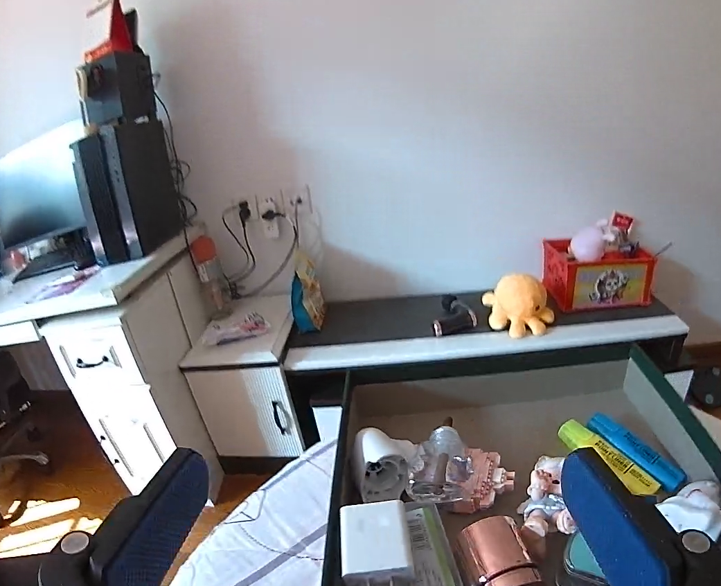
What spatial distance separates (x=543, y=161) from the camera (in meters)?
1.20

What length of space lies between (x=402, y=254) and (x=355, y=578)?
1.19 meters

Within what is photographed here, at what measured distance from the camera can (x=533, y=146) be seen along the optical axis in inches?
46.78

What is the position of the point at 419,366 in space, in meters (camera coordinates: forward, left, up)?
(0.373, -0.052, -0.065)

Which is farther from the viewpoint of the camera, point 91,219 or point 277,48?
point 277,48

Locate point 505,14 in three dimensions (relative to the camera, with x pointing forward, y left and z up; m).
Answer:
(1.039, -0.420, 0.857)

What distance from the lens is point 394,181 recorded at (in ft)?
4.13

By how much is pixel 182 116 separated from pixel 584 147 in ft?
4.18

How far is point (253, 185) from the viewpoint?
1.28 meters

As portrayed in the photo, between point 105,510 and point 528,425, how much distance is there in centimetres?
140.5

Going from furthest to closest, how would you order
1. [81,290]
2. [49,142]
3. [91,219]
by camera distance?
1. [49,142]
2. [91,219]
3. [81,290]

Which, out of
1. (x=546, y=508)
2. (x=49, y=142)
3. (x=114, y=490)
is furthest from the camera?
(x=114, y=490)

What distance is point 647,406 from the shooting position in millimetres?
313

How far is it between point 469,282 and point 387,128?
0.56 meters

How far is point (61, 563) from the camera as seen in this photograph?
5.3 centimetres

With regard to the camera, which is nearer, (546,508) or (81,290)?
(546,508)

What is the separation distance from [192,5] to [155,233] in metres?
0.75

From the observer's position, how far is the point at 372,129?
47.32 inches

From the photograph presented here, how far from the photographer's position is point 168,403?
1.02 metres

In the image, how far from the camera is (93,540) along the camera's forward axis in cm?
6.2

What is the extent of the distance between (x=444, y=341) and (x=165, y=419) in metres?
0.76

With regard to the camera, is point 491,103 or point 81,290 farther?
point 491,103

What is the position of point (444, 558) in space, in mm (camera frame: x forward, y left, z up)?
(213, -49, -156)
